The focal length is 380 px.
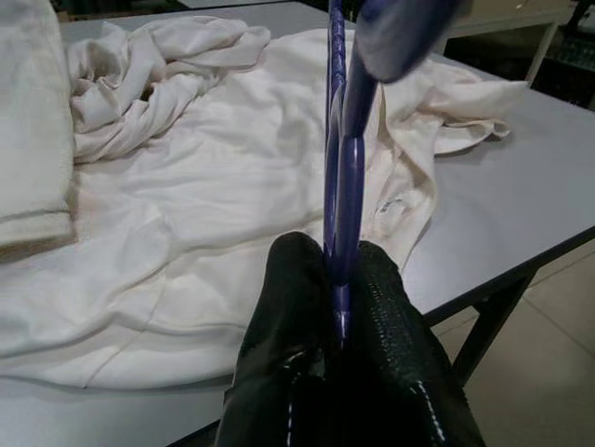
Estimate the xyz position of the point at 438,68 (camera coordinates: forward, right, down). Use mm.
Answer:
(331, 124, -136)

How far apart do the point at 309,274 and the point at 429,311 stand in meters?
0.147

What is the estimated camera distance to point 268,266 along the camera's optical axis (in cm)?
7.9

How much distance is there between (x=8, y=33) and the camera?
0.265 metres

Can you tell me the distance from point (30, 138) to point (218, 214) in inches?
5.37

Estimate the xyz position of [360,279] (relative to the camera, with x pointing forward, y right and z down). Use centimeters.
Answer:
(7.3, 1.2, 1.1)

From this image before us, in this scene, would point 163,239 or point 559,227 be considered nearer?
point 163,239

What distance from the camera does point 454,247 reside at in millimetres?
231

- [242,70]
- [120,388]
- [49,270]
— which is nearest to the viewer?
[120,388]

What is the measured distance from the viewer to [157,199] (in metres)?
0.239

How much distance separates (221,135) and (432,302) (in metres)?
0.206

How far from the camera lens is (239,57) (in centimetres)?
35.8

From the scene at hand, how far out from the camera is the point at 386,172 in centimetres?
26.6

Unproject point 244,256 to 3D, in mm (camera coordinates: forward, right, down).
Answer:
(206, -30, 19)

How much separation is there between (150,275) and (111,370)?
49 millimetres

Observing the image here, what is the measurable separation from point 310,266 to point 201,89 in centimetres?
32.6

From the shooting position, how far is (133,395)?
0.518ft

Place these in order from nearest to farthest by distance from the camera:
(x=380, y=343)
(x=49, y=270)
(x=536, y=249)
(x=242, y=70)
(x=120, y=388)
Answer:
(x=380, y=343) → (x=120, y=388) → (x=49, y=270) → (x=536, y=249) → (x=242, y=70)

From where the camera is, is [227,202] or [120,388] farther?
[227,202]

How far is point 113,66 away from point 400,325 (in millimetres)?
336

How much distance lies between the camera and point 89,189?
0.240 m

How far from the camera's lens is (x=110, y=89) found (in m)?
0.295

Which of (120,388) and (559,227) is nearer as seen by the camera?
(120,388)
